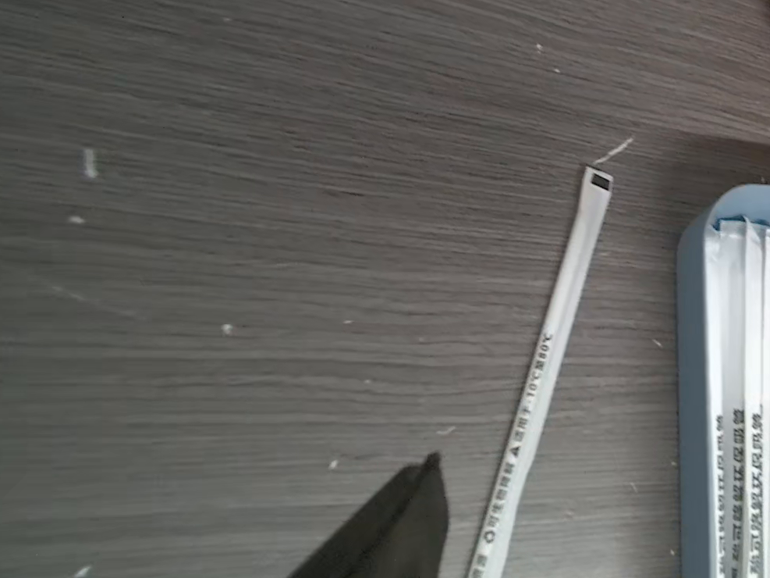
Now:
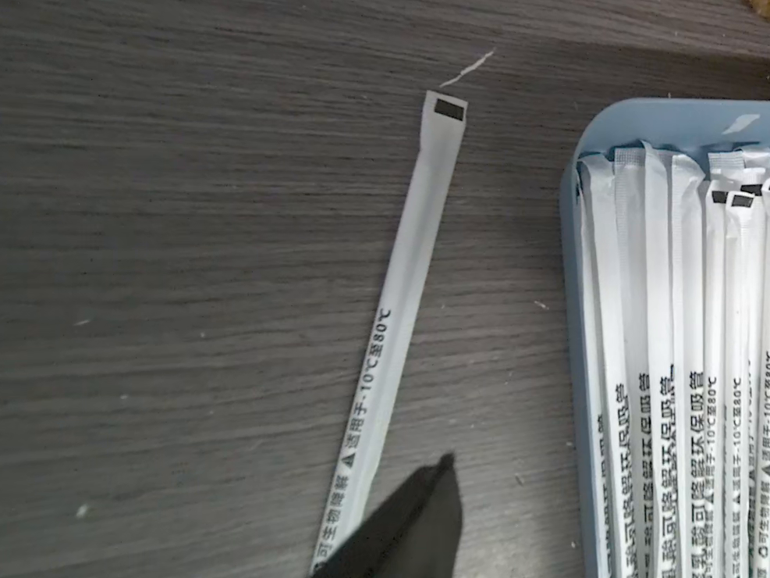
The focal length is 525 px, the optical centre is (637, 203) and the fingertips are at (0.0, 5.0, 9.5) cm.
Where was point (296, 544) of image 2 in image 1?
[470, 514]
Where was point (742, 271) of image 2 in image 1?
out of view
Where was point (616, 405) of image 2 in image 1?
[716, 433]
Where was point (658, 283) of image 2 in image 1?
[752, 334]
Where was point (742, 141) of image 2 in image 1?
out of view
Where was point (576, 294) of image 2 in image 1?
[691, 336]
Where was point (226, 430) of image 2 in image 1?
[430, 416]
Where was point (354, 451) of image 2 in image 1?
[519, 444]
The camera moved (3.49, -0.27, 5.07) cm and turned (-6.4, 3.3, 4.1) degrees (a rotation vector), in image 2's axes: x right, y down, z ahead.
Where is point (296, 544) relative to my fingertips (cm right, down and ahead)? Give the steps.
Match in image 1: (470, 514)
Lens distortion: small
Without the rotation = (470, 514) rotated by (6.4, -3.3, -4.1) degrees = (467, 456)
Parallax in x = 467 − 296 = 171 px
Pixels from centre = 467 − 637 = -170 px
Depth = (focal length × move right − pixels from centre × move ahead) / parallax = (525 × 3.49 − (-170) × 5.07) / 171 = (1832.25 − (-861.9)) / 171 = 2694.15 / 171 = 15.8 cm
Right of the camera ≈ -10.4 cm
Down from the camera ≈ 9.7 cm
Offset = (right, down, depth) − fingertips = (-10.4, 9.7, 15.8) − (0.0, 5.0, 9.5) = (-10.4, 4.7, 6.3) cm
Between the fingers? no
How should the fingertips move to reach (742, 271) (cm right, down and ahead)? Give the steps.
Match in image 1: out of view, so can't triangulate
Estimated depth ≈ 21.9 cm
Right of the camera = (x − centre x) × depth / focal length = (742 − 637) × 21.9 / 525 = 4.4 cm
Down from the camera = (y − centre y) × depth / focal length = (271 − 203) × 21.9 / 525 = 2.8 cm
Offset = (right, down, depth) − fingertips = (4.4, 2.8, 21.9) − (0.0, 5.0, 9.5) = (4.4, -2.2, 12.4) cm
Between the fingers? no
